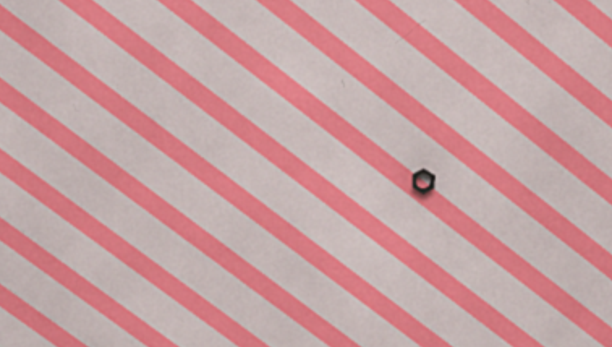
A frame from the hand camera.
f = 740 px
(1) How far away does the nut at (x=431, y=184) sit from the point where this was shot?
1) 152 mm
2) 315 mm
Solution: 2
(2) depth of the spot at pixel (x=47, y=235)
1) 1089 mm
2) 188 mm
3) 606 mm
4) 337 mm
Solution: 4
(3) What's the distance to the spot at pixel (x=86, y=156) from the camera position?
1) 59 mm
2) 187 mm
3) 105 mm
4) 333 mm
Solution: 4
